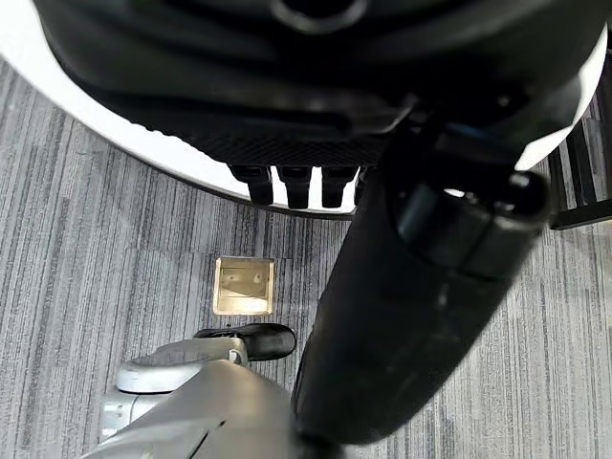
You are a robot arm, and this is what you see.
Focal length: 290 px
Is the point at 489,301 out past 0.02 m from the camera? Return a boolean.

True

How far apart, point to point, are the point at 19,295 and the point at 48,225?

0.143 m.

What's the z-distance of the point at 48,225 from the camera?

0.582 m.

